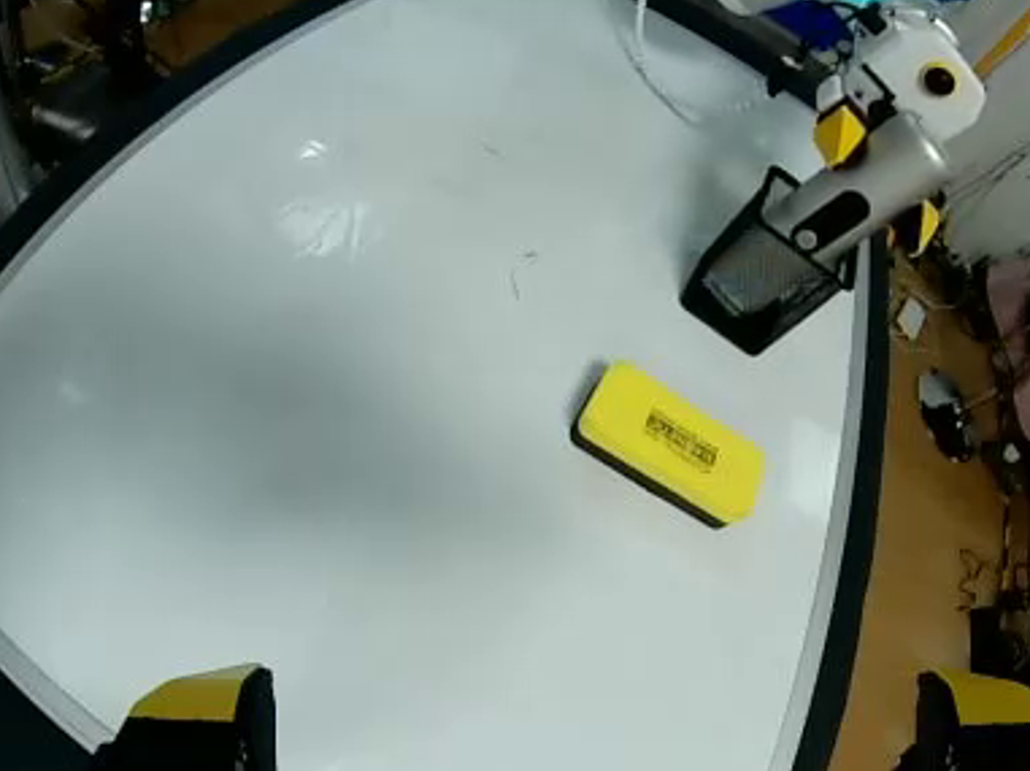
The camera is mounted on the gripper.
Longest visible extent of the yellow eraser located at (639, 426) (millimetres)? 113 millimetres
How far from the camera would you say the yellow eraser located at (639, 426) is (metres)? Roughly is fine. 0.31 metres
